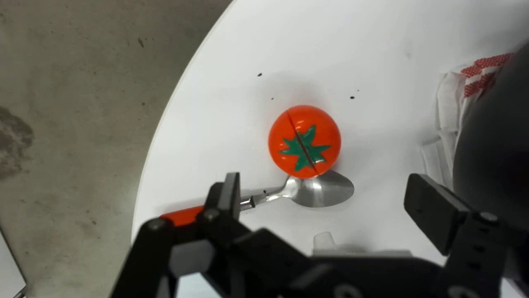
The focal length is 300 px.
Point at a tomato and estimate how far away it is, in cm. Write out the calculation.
Position in the image: (303, 137)
Endpoints: (277, 119), (333, 164)
Apparent size = sqrt((333 - 277)^2 + (164 - 119)^2) = 72 px
Real size: about 5.6 cm
Depth = focal length * real size / apparent size = 300 * 5.6 / 72 = 23.3 cm
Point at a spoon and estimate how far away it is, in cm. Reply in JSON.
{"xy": [324, 191], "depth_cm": 26.4}
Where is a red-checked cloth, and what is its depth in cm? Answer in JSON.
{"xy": [467, 81], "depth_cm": 22.5}
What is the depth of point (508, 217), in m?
0.173
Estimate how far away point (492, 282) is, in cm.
7.8
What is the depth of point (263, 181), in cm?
29.1
